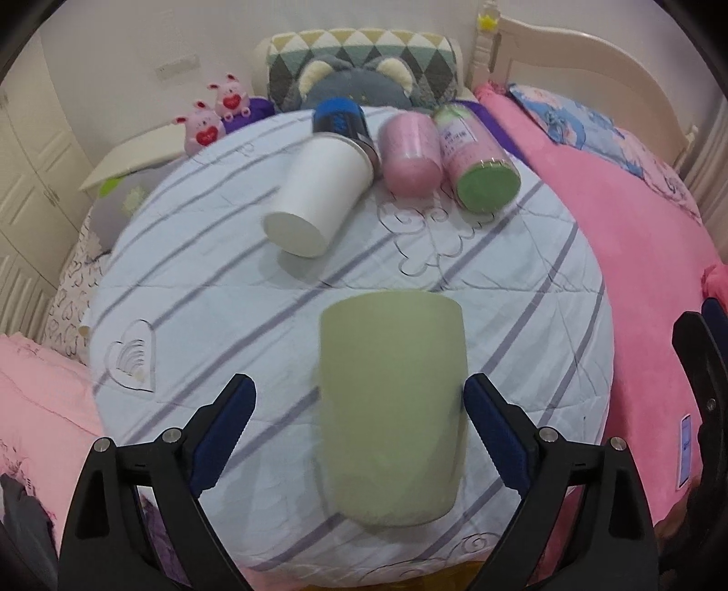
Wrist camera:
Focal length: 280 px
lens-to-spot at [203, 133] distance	20 inches
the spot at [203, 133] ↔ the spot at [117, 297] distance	20 inches
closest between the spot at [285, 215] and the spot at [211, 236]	The spot at [285, 215]
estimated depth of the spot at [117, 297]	8 inches
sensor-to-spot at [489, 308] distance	8 inches
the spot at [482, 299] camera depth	8 inches
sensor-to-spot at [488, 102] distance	31 inches
